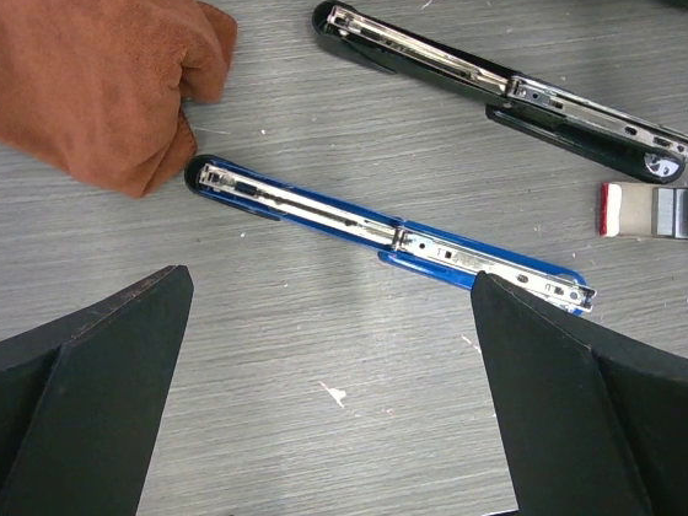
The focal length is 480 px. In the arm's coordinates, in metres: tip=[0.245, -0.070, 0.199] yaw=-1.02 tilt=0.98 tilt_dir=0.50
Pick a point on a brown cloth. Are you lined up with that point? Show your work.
Brown cloth: at (86, 42)
Spot straight below the gripper: (311, 273)
Gap right in the picture: about -0.123 m
Gap up in the picture: about 0.120 m
Picture right, in the arm's axes = (cos(yaw), sin(yaw)) = (cos(-1.02), sin(-1.02)) = (0.523, -0.852)
Picture up, in the arm's axes = (-sin(yaw), cos(yaw)) = (0.852, 0.523)
Move = gap right * picture right + gap up * picture up = -0.123 * (0.523, -0.852) + 0.120 * (0.852, 0.523) = (0.038, 0.168) m
Target = tip + move = (0.245, -0.070) + (0.038, 0.168) = (0.283, 0.098) m
Distance to move = sqrt(0.038^2 + 0.168^2) = 0.172 m
Lined up (within 0.02 m)? 0.172 >= 0.02, so no
